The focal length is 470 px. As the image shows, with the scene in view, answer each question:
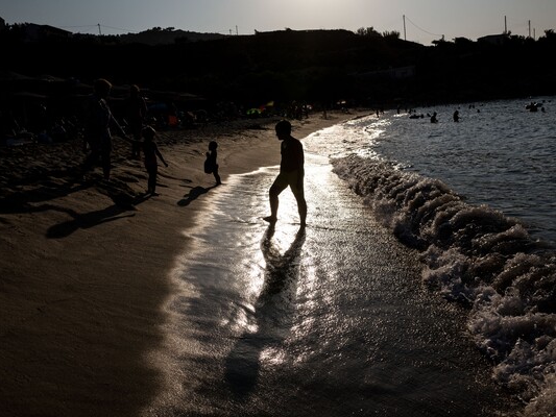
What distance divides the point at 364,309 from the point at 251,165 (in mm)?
10936

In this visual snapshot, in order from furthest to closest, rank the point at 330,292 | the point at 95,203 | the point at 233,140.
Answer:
the point at 233,140
the point at 95,203
the point at 330,292

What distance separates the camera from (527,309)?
366 centimetres

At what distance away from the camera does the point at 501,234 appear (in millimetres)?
5227

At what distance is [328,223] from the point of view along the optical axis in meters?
7.09

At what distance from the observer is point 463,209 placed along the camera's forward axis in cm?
643

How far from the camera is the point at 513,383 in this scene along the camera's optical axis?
2.80 metres

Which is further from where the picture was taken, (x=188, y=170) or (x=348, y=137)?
(x=348, y=137)

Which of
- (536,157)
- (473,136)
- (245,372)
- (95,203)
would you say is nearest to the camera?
(245,372)

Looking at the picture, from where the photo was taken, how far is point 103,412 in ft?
7.88

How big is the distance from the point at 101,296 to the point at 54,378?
125cm

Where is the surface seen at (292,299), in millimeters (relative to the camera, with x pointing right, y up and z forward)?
(130, -810, 4133)

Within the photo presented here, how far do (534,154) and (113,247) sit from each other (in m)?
14.1

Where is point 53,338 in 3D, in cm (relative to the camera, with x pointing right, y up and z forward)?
(-148, -86, 307)

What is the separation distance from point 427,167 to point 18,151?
36.6 ft

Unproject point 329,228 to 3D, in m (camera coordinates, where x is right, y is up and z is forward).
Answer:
(0.74, -0.29, 6.72)

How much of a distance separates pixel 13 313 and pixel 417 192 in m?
6.45

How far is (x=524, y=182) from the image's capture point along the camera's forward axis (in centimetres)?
998

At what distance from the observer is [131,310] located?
3.68 m

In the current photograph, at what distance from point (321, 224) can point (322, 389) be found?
14.3ft

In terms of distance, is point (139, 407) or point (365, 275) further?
point (365, 275)

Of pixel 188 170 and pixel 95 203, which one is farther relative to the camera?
pixel 188 170

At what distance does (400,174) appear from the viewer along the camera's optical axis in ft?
34.3
